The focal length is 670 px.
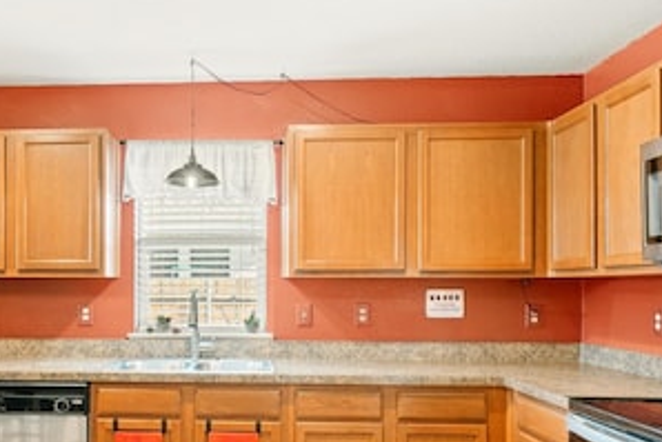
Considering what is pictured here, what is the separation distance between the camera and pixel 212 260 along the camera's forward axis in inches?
151

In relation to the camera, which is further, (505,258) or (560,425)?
(505,258)

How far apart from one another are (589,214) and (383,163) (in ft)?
3.20

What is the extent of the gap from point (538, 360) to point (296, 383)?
1518 millimetres

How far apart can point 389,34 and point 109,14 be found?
4.29 ft

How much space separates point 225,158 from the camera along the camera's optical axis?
149 inches

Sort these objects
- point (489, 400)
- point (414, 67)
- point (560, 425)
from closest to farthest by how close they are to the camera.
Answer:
point (560, 425), point (489, 400), point (414, 67)

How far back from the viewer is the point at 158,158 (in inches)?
148

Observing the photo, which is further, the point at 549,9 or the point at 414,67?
the point at 414,67

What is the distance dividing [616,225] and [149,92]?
2467 mm

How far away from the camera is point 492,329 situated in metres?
3.96

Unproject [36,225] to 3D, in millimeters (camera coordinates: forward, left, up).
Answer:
(3351, 1579, -19)

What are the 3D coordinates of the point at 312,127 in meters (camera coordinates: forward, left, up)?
(3.59, 0.13, 0.48)

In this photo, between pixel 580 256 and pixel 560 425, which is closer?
pixel 560 425

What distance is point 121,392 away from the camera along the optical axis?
3.02 meters

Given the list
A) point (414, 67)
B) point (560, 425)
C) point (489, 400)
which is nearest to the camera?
point (560, 425)

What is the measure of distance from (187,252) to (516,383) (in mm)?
1870

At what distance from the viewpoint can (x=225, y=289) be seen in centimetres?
384

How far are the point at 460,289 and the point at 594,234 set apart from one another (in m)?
0.87

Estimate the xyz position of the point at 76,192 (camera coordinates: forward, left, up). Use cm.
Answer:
(339, 136, 16)

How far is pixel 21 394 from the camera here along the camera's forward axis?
293 cm

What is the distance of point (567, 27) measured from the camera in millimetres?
3413

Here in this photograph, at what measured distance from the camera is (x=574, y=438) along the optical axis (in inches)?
99.6
